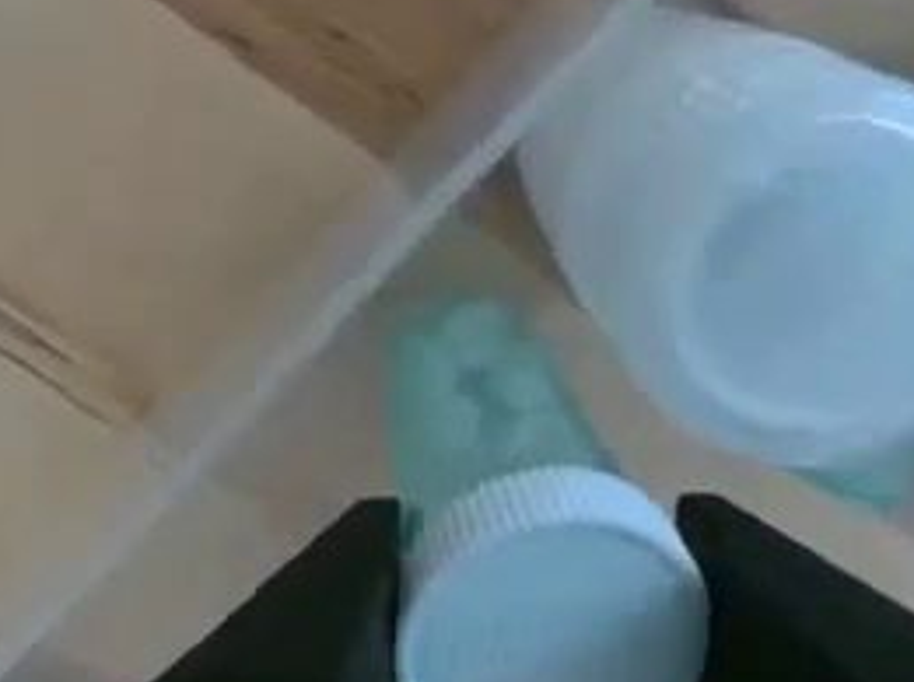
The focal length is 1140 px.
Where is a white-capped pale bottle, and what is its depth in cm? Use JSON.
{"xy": [537, 620], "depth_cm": 9.0}
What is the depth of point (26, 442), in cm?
15.5
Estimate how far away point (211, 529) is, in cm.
16.2
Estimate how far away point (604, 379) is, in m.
0.159
